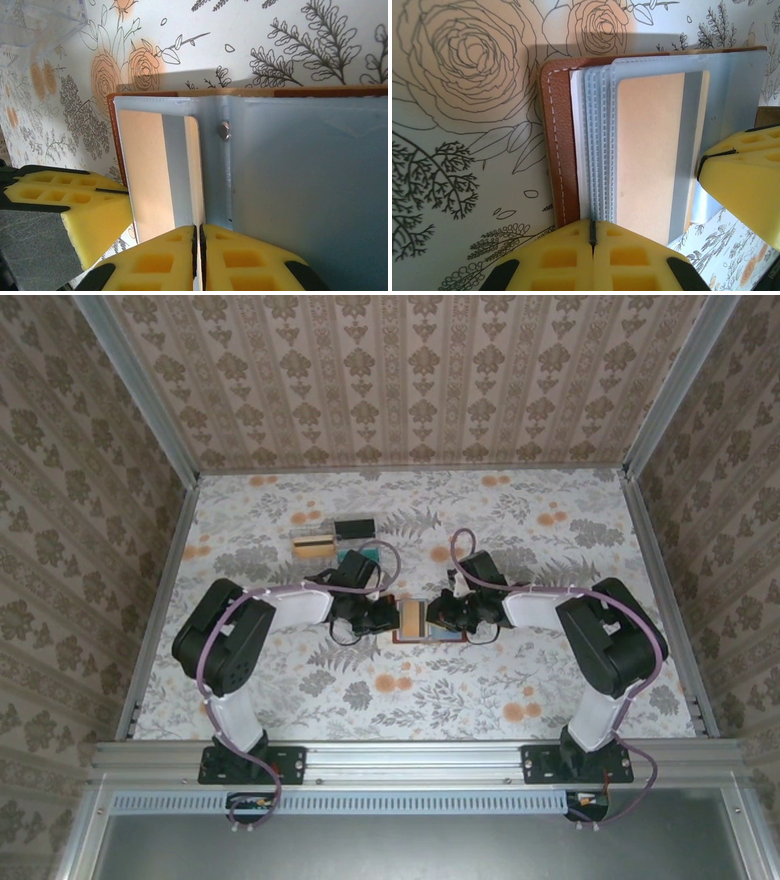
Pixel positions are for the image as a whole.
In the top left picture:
### What side-to-side motion aligns the claw with the small stud located at (225, 128)? Tell me briefly.
Roughly 0.9 centimetres to the right.

### in my own camera frame should I move up or down so I'm pointing straight at the small stud located at (225, 128)
Tell me briefly.
Up.

### How far ahead of the fingertips is the small stud located at (225, 128), measured along the gripper's pointing direction? Answer in a sentence.
I'd say 0.7 centimetres.

